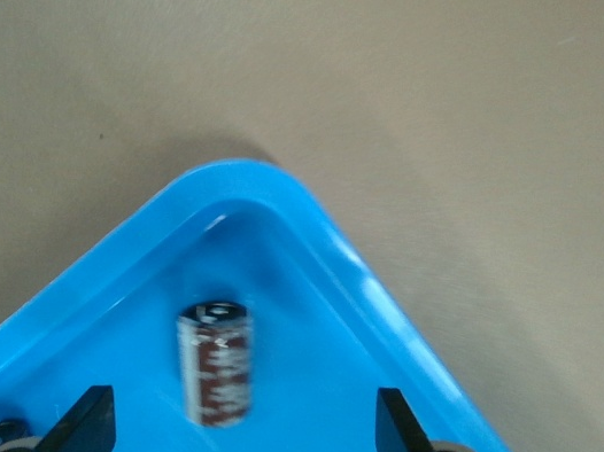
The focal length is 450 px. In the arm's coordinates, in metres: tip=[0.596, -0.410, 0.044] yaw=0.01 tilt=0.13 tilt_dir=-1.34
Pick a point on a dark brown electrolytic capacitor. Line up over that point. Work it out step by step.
Dark brown electrolytic capacitor: at (216, 363)
Spot straight below the gripper: (247, 376)
Error right in the picture ≈ -0.012 m
Error up in the picture ≈ 0.010 m
Picture right, in the arm's axes = (cos(yaw), sin(yaw)) = (cos(0.01), sin(0.01)) = (1.000, 0.010)
Picture up, in the arm's axes = (-sin(yaw), cos(yaw)) = (-0.010, 1.000)
Move = error right * picture right + error up * picture up = -0.012 * (1.000, 0.010) + 0.010 * (-0.010, 1.000) = (-0.012, 0.010) m
New position = tip + move = (0.596, -0.410) + (-0.012, 0.010) = (0.584, -0.400) m
Distance to move = sqrt((-0.012)^2 + 0.010^2) = 0.016 m
Already lined up (within 0.02 m)? 0.016 < 0.02, so yes
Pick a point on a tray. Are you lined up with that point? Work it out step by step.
Tray: at (362, 296)
Spot straight below the gripper: (247, 376)
Error right in the picture ≈ 0.045 m
Error up in the picture ≈ 0.040 m
Picture right, in the arm's axes = (cos(yaw), sin(yaw)) = (cos(0.01), sin(0.01)) = (1.000, 0.010)
Picture up, in the arm's axes = (-sin(yaw), cos(yaw)) = (-0.010, 1.000)
Move = error right * picture right + error up * picture up = 0.045 * (1.000, 0.010) + 0.040 * (-0.010, 1.000) = (0.045, 0.040) m
New position = tip + move = (0.596, -0.410) + (0.045, 0.040) = (0.641, -0.370) m
Distance to move = sqrt(0.045^2 + 0.040^2) = 0.060 m
Lined up (within 0.02 m)? 0.060 >= 0.02, so no
